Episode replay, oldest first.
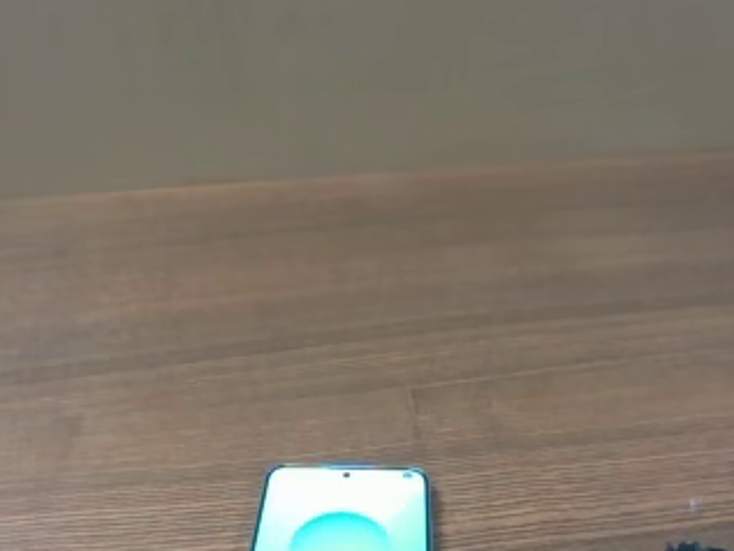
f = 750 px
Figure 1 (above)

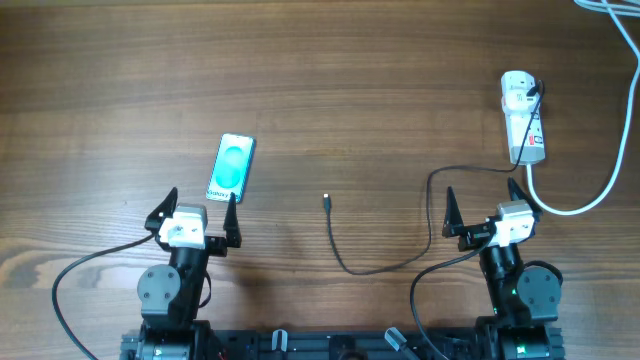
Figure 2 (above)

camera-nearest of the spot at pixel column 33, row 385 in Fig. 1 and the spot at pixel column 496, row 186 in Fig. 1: the spot at pixel column 33, row 385 in Fig. 1
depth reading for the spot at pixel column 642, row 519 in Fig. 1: 30 cm
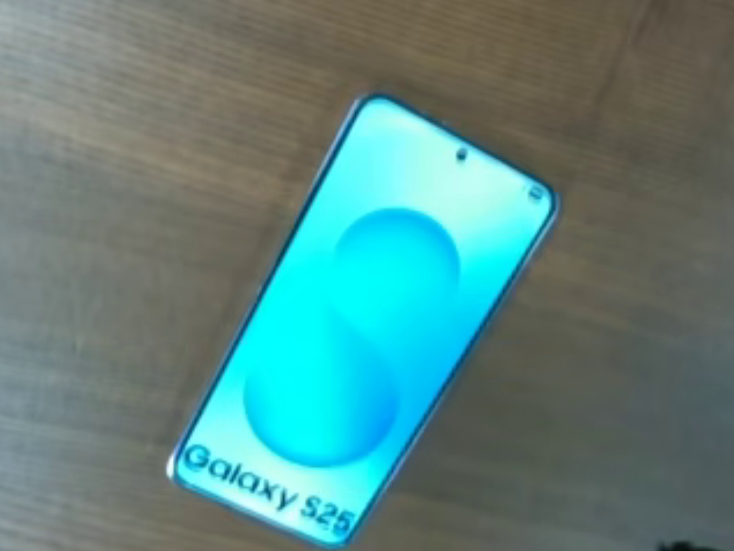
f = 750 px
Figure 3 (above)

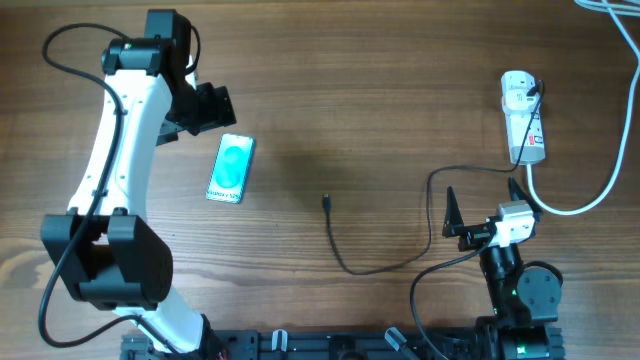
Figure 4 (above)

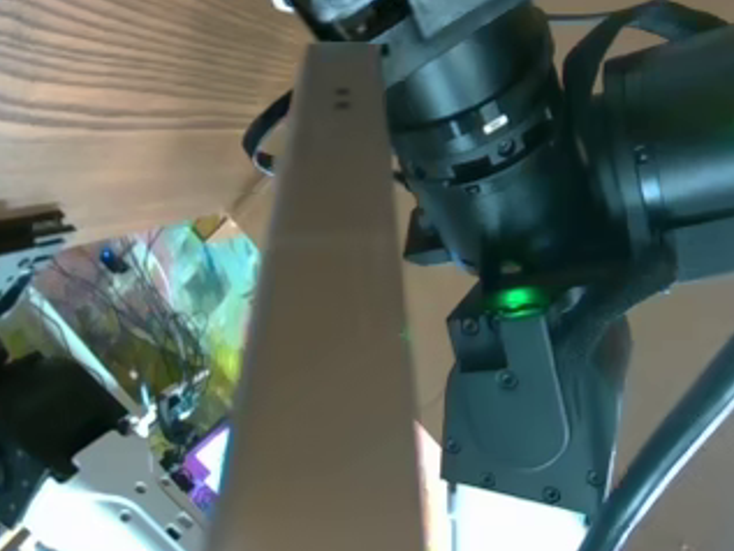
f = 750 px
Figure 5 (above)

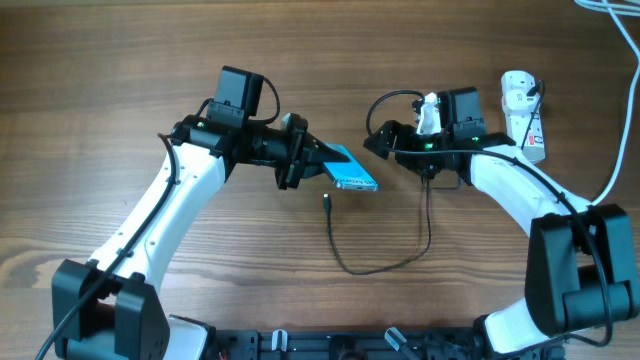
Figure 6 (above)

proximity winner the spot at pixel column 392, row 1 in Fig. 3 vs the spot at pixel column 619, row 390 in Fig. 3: the spot at pixel column 392, row 1 in Fig. 3
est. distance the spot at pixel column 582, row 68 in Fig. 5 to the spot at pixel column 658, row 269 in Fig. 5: 7 cm
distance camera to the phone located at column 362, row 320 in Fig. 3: 24 cm
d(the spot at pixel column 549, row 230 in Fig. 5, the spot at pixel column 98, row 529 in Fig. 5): 27 cm
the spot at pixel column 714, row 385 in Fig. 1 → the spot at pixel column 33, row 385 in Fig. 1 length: 35 cm
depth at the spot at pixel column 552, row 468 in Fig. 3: 27 cm
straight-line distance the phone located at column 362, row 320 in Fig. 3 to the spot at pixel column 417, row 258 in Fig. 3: 3 cm
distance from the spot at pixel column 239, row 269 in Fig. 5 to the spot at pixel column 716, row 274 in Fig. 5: 230 cm
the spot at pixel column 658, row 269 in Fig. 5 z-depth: 23 cm
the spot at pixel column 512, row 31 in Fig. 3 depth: 23 cm
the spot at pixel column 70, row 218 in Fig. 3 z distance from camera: 23 cm
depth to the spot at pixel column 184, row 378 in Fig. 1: 38 cm
